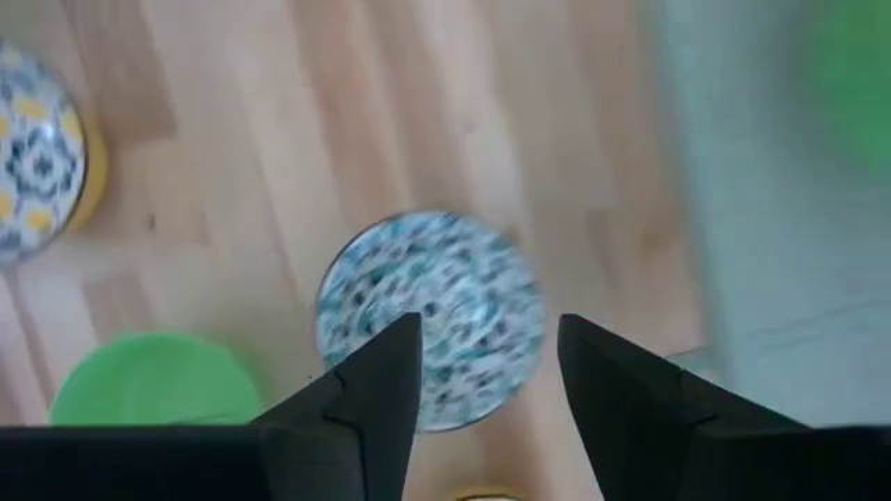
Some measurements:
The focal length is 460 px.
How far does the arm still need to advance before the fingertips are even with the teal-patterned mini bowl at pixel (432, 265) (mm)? 147mm
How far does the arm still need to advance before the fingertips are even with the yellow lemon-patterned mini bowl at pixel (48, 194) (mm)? 176mm
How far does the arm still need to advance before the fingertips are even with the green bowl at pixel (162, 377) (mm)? 149mm
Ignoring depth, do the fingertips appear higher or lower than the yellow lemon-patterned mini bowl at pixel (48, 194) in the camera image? Lower
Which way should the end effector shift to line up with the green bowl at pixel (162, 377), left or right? Left
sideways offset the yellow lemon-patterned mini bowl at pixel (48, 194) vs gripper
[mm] 257mm to the left
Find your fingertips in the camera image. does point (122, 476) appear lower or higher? Lower
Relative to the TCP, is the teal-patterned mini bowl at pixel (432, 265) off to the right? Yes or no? No
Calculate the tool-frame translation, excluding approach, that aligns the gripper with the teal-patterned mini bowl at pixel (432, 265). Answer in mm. 20mm to the left and 41mm down
